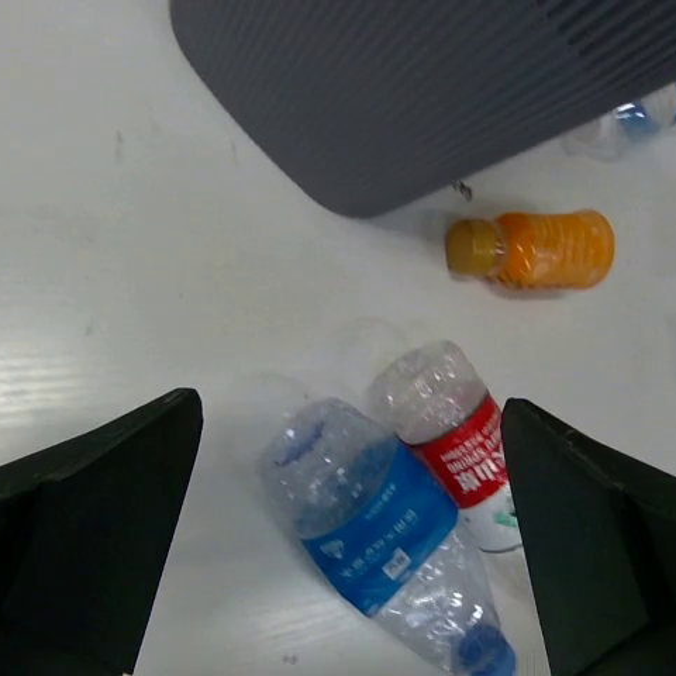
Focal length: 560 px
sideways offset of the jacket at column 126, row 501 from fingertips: not found
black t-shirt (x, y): not in view
pixel of the blue-label bottle: column 371, row 521
